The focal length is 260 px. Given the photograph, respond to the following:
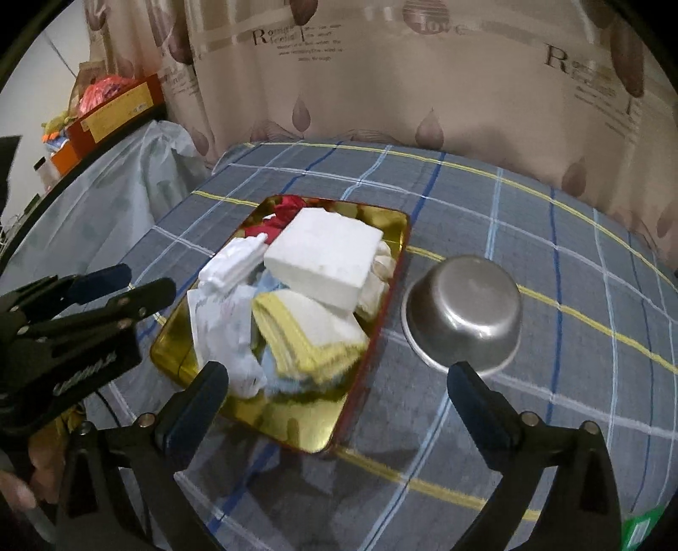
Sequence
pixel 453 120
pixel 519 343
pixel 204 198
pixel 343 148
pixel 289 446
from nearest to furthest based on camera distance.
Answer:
1. pixel 289 446
2. pixel 519 343
3. pixel 453 120
4. pixel 204 198
5. pixel 343 148

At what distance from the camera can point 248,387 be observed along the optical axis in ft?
0.62

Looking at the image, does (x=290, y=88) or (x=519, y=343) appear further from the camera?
(x=290, y=88)

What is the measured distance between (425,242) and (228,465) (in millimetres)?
307

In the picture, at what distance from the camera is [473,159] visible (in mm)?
378

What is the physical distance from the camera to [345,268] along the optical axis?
0.559 ft

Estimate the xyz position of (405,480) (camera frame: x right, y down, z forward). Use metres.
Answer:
(0.050, 0.143, 0.150)

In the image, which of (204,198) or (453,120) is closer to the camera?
(453,120)

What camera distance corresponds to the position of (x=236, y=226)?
1.154 ft

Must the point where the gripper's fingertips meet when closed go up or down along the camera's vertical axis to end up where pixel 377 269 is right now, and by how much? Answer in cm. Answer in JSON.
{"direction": "up", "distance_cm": 5.2}

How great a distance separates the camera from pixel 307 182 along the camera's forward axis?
1.306 ft

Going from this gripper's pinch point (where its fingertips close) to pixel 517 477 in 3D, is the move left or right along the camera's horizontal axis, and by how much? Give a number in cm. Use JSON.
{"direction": "right", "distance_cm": 4.7}

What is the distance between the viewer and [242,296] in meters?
0.18

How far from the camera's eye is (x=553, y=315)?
21.2 centimetres

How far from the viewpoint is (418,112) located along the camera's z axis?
0.36 m

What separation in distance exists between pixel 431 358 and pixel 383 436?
7.8cm

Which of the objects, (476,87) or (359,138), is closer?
(476,87)

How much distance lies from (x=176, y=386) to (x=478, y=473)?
0.28 meters

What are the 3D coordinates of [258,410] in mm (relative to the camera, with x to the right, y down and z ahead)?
(-67, 103, 196)

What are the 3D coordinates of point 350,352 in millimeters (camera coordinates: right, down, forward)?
(9, 44, 176)

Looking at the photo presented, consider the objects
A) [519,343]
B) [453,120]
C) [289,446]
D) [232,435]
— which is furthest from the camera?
[453,120]

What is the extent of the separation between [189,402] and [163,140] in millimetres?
933

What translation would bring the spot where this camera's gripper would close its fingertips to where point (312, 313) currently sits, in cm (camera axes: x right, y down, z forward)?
(-1.8, -1.9, 4.6)

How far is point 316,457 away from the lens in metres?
0.17

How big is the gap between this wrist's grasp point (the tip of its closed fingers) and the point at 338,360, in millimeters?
37

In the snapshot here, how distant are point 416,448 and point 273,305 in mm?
150

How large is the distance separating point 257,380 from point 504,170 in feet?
1.57
